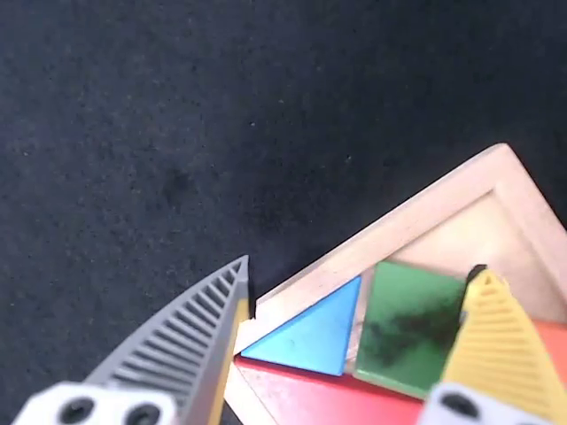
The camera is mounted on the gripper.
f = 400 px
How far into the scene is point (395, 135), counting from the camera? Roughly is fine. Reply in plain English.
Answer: About 12cm.
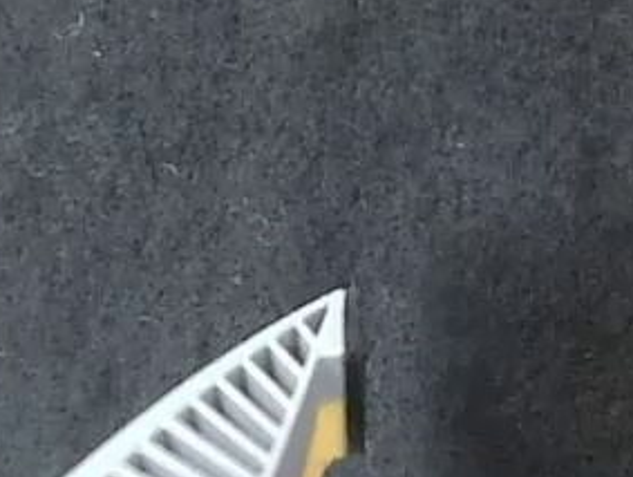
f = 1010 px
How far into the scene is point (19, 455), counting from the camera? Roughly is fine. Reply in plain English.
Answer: About 15cm.
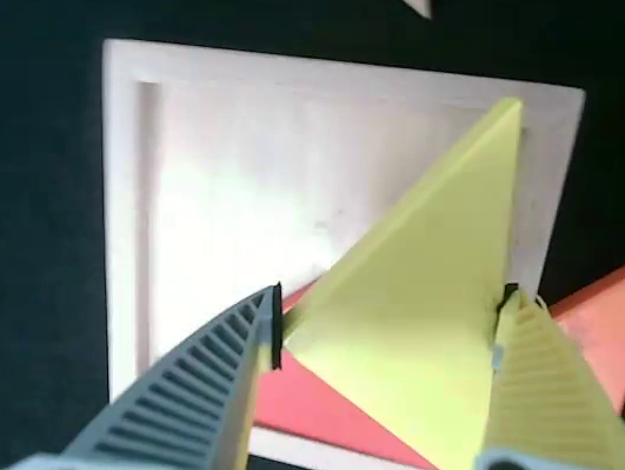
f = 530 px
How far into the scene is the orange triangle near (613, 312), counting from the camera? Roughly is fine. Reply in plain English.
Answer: About 14cm.
